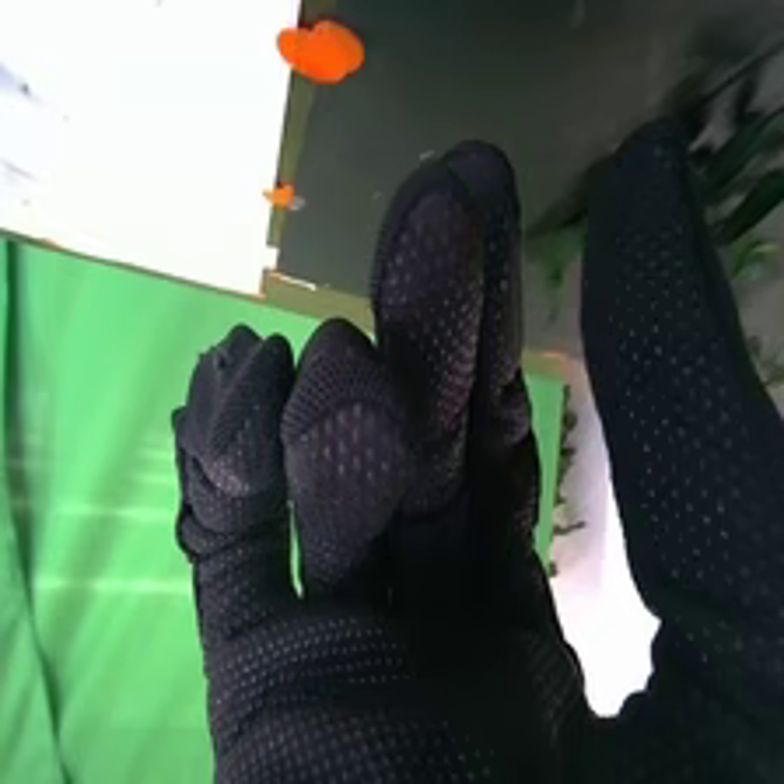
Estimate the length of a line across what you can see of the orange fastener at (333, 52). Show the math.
True span: about 2.1 cm
Opposite edges: (281, 52), (362, 52)
Span in the image = 362 - 281 = 81 px
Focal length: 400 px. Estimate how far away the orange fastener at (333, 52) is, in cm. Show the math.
Distance from the camera = focal length * true span / span in the image = 400 * 2.1 / 81 = 10.4 cm
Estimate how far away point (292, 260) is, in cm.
24.9
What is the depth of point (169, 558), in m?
1.079
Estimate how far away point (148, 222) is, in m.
0.236
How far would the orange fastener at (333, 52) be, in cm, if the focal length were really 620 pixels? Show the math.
Distance from the camera = focal length * true span / span in the image = 620 * 2.1 / 81 = 16.1 cm
